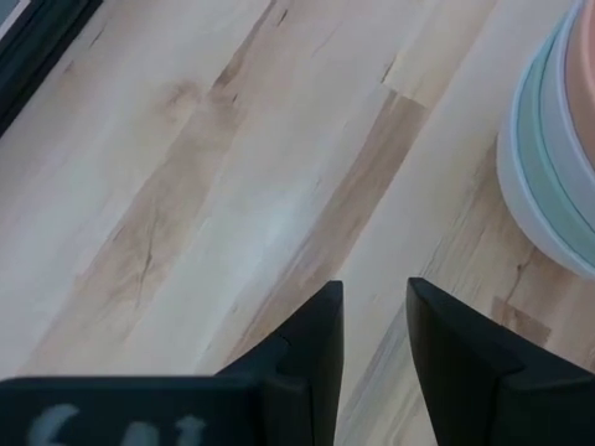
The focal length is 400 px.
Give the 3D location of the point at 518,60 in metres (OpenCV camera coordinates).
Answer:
(0.149, -0.110, 0.257)

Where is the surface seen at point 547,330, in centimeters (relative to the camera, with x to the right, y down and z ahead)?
(15.3, 6.6, 23.0)

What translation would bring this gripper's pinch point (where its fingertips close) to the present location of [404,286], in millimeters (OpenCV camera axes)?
(45, 19, 132)

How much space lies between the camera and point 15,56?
26.4cm

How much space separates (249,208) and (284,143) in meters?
0.048

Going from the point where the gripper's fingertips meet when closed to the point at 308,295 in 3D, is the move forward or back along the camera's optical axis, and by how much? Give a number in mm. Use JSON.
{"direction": "forward", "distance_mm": 136}

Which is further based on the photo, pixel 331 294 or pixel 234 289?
pixel 234 289

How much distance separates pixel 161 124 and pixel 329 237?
129 mm

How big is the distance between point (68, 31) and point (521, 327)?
0.344m

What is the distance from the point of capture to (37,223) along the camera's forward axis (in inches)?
10.27

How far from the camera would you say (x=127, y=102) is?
270 millimetres

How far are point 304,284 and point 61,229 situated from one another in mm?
153

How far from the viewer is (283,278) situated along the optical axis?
0.246m

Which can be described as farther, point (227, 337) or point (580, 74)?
point (227, 337)

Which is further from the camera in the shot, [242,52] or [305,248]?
[242,52]

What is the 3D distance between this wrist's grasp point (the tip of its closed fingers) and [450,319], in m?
0.033

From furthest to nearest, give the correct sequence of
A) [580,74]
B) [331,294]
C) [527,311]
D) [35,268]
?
[35,268], [527,311], [580,74], [331,294]

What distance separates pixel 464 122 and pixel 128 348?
0.826 ft

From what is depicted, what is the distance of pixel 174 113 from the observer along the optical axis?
0.267 metres

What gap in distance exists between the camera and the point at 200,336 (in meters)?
0.244

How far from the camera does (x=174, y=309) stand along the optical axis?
0.813 feet

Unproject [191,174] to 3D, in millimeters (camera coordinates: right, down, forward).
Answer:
(-66, -31, 260)

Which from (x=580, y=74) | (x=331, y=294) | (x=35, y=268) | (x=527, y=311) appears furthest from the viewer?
(x=35, y=268)

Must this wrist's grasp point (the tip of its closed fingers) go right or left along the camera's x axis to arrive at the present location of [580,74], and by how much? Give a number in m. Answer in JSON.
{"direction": "right", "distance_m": 0.074}

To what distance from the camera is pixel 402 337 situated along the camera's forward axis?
23.6cm

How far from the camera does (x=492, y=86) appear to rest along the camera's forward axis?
256 mm

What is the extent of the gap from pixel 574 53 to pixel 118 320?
10.30 inches
